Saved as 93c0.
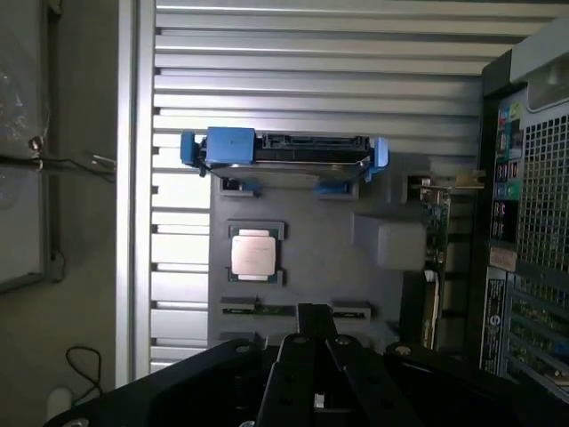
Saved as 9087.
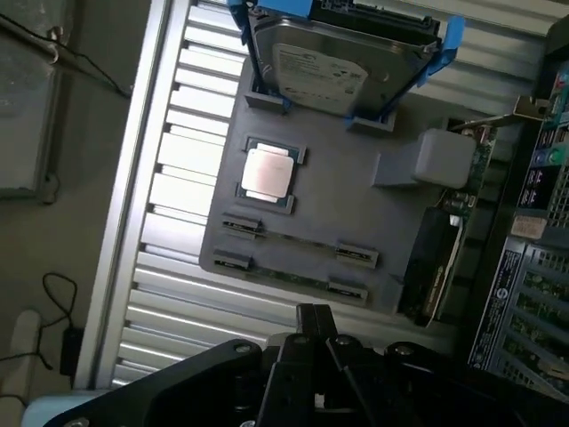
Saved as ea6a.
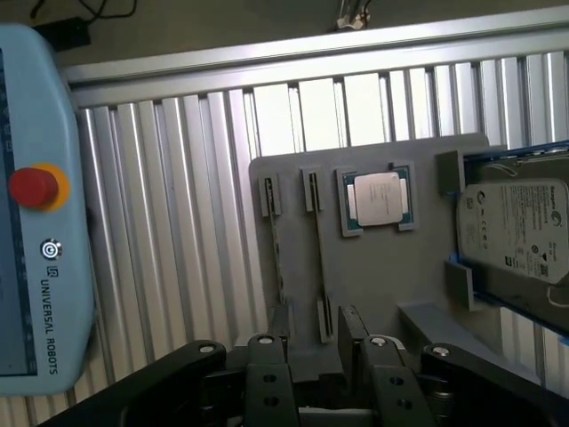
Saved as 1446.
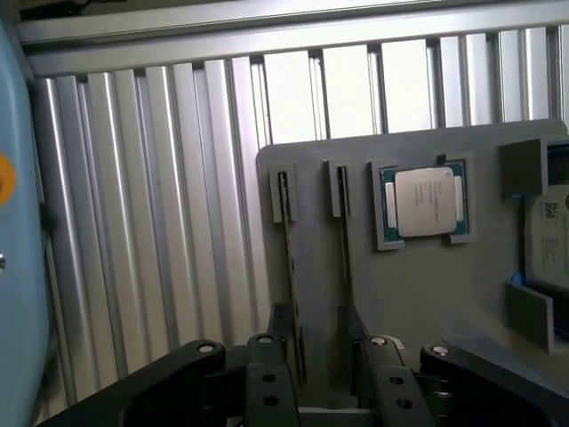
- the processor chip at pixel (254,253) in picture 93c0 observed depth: 336 millimeters
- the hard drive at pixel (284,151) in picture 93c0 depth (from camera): 199 millimeters
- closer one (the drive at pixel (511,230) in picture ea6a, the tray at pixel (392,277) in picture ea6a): The drive
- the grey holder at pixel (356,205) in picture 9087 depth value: 328 millimeters
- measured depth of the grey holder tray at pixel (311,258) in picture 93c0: 349 millimeters
